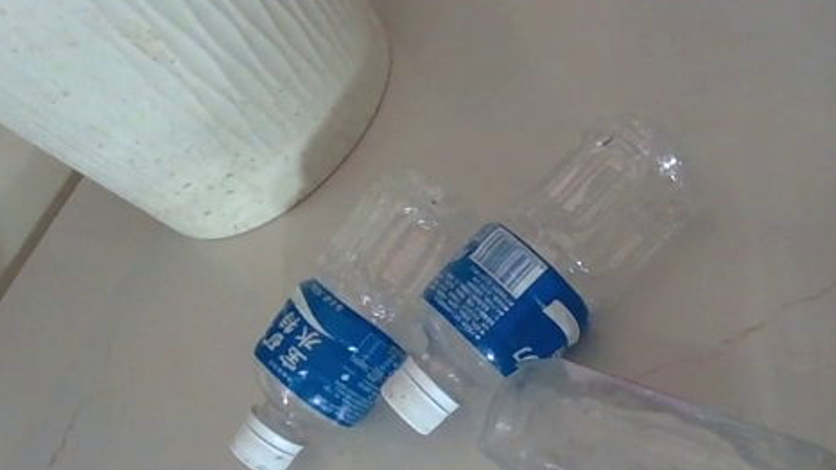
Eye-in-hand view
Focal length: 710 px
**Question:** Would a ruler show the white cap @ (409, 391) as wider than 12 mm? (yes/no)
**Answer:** yes

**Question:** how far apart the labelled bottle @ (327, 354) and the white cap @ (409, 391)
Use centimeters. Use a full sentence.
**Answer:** The Euclidean distance from the labelled bottle @ (327, 354) to the white cap @ (409, 391) measures 4.6 cm.

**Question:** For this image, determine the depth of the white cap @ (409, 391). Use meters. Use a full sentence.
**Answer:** In this image, the depth of the white cap @ (409, 391) is roughly 0.299 m.

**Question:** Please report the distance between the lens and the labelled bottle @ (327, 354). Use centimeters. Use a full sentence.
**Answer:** The distance between the lens and the labelled bottle @ (327, 354) is 31.9 cm.

